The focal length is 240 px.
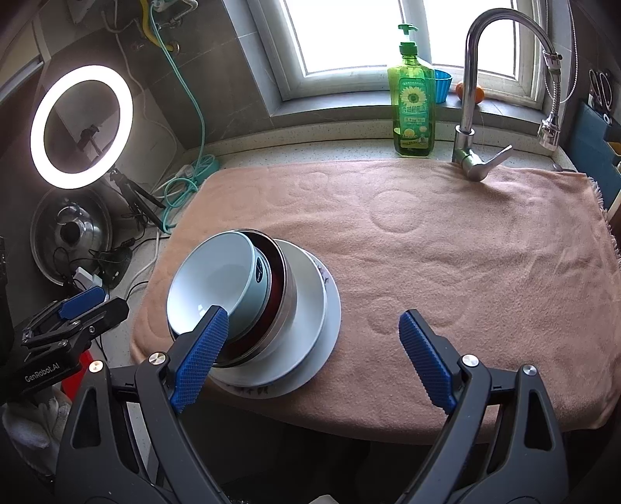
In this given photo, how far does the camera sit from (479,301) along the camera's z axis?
9.23 inches

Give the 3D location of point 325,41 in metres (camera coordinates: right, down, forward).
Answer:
(0.036, -0.545, 0.465)

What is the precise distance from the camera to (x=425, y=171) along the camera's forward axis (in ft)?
1.241

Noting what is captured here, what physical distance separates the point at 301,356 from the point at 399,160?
0.378 m

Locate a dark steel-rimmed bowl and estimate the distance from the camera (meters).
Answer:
(281,287), 0.196 meters

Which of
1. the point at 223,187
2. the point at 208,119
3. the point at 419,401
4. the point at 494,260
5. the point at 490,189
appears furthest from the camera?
the point at 208,119

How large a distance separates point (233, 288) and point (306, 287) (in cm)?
7.6

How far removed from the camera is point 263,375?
7.92 inches

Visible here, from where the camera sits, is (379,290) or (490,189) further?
(490,189)

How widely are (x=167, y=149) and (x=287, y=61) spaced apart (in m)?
0.456

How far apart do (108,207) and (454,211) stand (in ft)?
2.882

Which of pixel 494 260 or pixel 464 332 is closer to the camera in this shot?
pixel 464 332

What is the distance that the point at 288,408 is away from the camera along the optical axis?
0.742ft

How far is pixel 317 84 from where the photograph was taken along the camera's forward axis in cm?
55.0

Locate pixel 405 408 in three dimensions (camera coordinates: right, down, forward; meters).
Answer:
(0.098, 0.171, 0.195)

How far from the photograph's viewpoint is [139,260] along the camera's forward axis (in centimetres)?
49.6

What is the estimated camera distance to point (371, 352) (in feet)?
0.790

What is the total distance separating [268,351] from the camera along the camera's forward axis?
0.193 m
